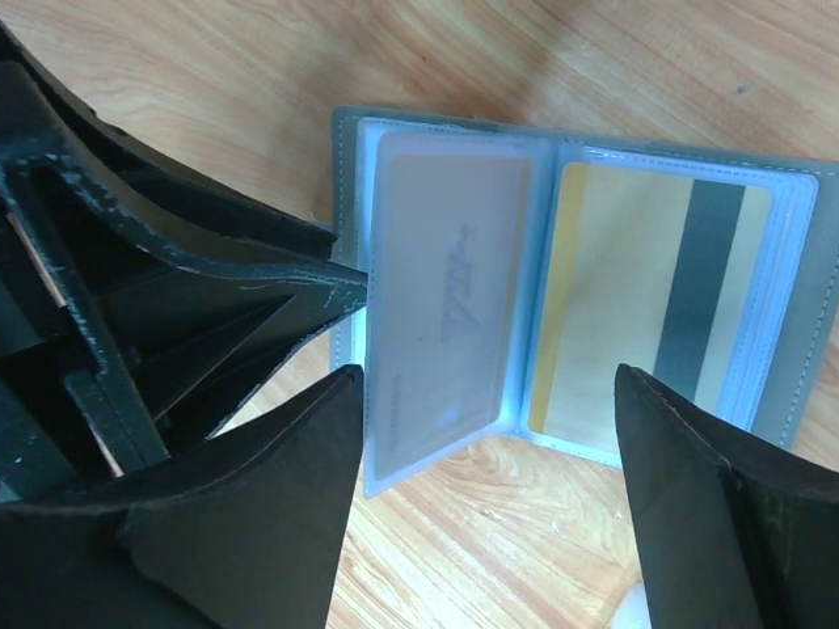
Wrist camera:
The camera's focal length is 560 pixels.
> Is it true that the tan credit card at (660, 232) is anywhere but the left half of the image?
yes
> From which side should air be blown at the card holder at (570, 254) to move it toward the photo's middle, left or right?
right
